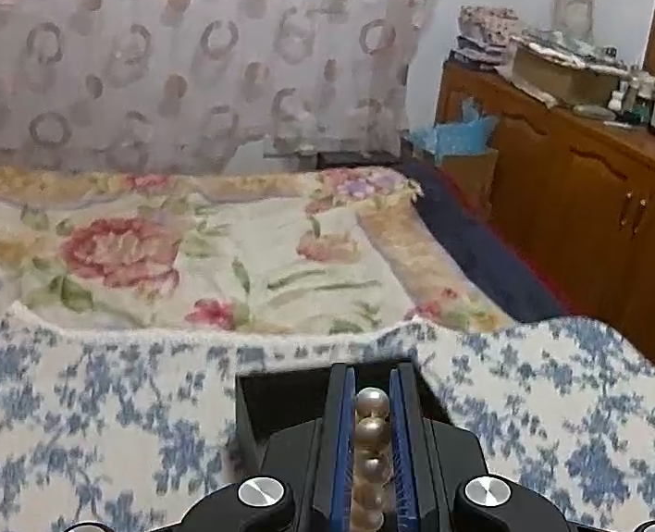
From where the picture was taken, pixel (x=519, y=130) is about 1.90 m away.
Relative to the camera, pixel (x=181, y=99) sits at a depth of 2.02 m.
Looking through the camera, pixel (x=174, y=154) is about 2.12 m away.
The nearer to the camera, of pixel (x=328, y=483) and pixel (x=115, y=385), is pixel (x=328, y=483).
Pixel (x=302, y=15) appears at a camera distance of 2.00 m.
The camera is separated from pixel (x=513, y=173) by 1.96 m.
